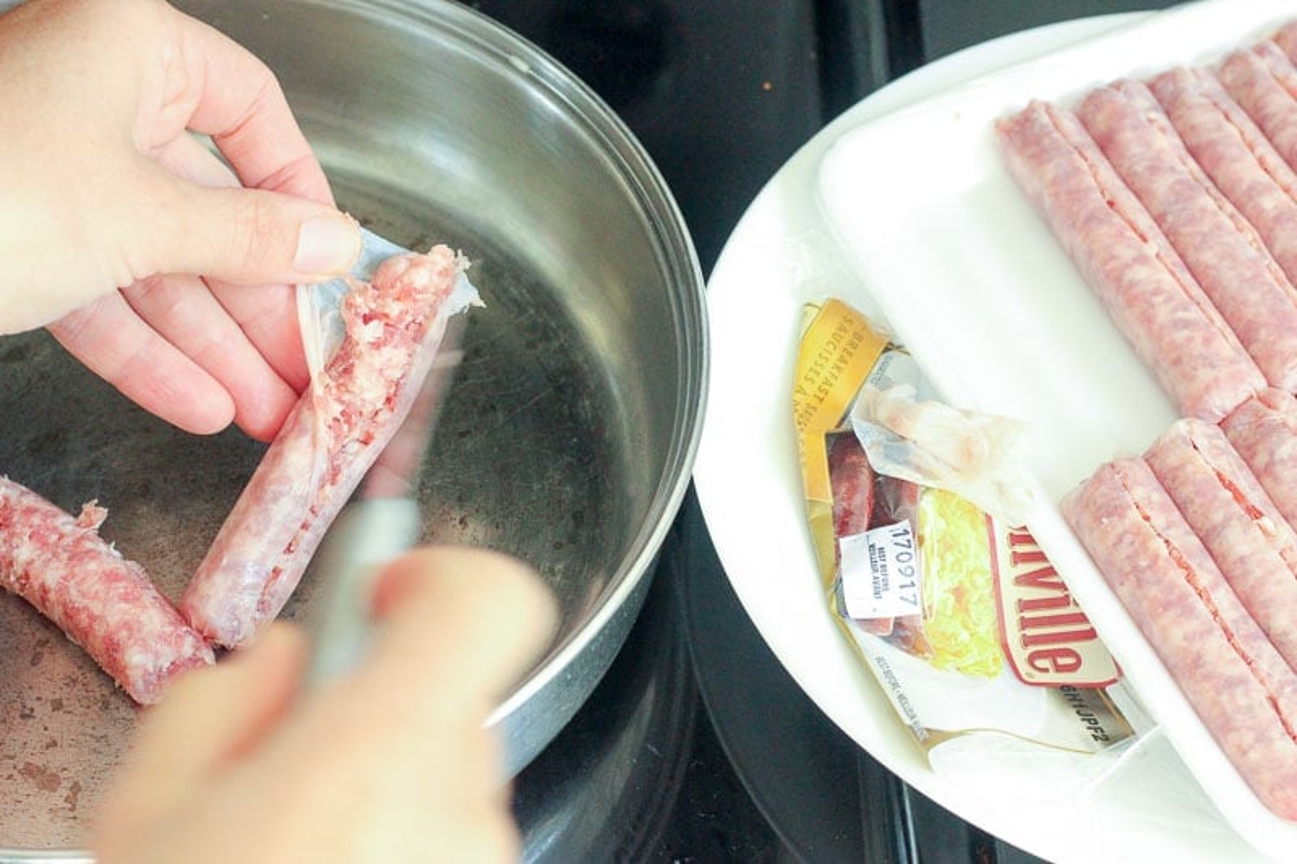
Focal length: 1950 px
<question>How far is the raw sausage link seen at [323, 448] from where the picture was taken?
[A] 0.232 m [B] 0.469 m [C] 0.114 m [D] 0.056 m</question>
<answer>[B] 0.469 m</answer>
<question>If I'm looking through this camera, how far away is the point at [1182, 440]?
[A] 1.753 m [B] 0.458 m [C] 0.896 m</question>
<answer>[B] 0.458 m</answer>
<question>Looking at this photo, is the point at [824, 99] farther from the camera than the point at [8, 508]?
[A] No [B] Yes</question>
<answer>[B] Yes</answer>
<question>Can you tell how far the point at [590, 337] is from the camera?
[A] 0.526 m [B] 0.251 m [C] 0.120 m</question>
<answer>[A] 0.526 m</answer>
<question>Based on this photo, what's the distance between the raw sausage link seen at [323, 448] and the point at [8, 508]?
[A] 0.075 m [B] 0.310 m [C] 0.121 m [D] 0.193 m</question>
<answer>[A] 0.075 m</answer>
